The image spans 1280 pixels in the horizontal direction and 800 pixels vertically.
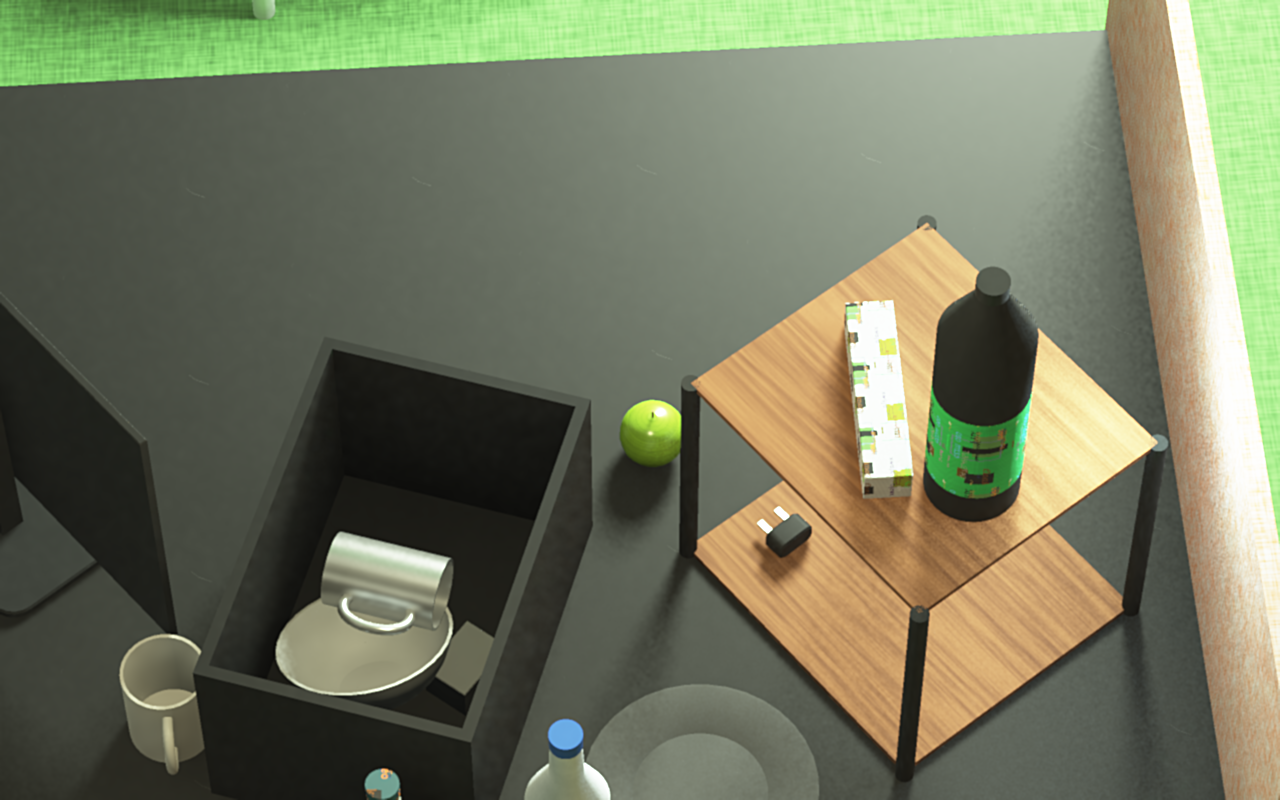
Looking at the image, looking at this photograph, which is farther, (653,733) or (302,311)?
(302,311)

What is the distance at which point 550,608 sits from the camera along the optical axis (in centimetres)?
436.3

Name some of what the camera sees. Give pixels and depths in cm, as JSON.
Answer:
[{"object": "box", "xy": [462, 668], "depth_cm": 435.7}]

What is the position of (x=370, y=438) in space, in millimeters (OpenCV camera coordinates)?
(-259, 37, 4456)

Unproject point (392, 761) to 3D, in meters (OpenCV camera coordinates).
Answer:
(-0.223, 0.325, 4.180)

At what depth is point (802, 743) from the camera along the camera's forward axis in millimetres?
4345

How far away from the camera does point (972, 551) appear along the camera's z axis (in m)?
4.140

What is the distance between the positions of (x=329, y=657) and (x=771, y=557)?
0.438 metres

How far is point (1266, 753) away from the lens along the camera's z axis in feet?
13.410

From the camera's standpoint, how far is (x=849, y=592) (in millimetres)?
4446

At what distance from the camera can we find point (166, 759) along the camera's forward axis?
14.031 feet

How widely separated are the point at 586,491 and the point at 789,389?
27.3 cm

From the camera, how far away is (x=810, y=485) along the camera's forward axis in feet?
13.712

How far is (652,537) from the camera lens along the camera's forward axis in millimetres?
4489

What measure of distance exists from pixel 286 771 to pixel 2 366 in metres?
0.452

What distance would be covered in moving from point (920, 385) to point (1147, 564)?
1.215 ft

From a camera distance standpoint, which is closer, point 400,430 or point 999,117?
point 400,430
